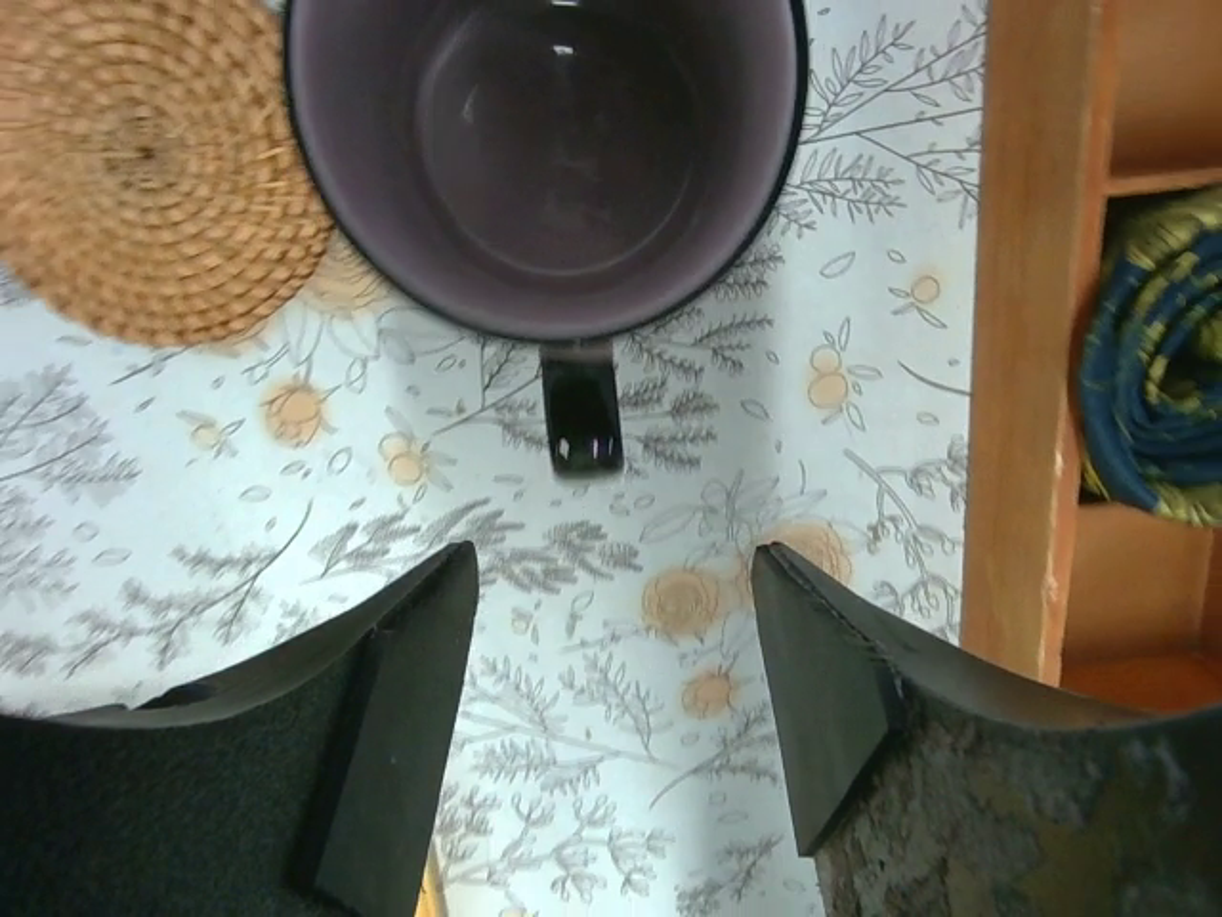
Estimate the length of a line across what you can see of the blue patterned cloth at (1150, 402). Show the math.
Real size ~ 7.6 cm
Opposite edges: (1150, 205), (1150, 511)
Size in pixels = 511 - 205 = 306 px
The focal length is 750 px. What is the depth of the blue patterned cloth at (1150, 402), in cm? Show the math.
Depth = focal length * real size / size in pixels = 750 * 7.6 / 306 = 18.6 cm
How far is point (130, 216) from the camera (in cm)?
21.1
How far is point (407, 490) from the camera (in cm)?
24.5
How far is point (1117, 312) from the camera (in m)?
0.180
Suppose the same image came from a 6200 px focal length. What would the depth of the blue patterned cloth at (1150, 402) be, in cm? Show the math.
Depth = focal length * real size / size in pixels = 6200 * 7.6 / 306 = 154.0 cm
